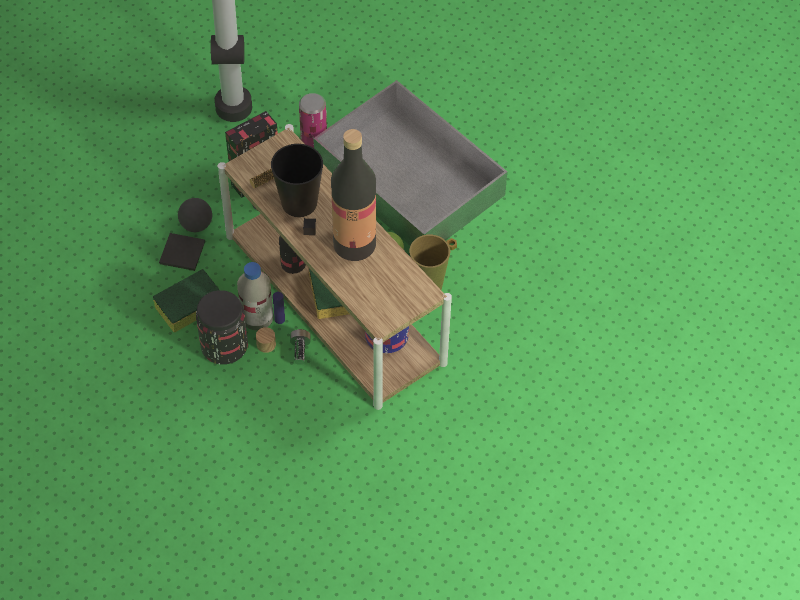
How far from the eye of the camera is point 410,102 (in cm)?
346.1

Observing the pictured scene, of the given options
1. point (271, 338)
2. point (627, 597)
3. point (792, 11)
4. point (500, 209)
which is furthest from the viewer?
point (792, 11)

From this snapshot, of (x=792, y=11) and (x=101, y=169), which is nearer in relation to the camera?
(x=101, y=169)

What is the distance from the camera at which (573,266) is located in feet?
10.838

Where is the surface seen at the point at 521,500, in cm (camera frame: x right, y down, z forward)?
(21.4, 35.3, 302.3)

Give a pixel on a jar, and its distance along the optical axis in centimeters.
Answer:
(221, 327), 306.7 centimeters

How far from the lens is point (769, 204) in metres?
3.391

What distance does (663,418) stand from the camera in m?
3.119

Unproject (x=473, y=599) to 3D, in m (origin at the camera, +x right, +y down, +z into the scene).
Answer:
(0.125, 0.509, 2.918)

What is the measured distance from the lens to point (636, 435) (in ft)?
10.165

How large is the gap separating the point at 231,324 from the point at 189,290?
184mm

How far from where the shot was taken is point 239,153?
3274 millimetres

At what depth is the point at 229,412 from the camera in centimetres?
311.6

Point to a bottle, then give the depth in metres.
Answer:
(255, 297), 3.123 metres

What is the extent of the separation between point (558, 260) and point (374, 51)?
642 mm

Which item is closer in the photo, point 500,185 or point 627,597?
point 627,597

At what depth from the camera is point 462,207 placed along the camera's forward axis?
10.801ft

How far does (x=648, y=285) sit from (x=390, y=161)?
57.5 cm

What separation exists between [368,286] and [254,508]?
1.434 feet
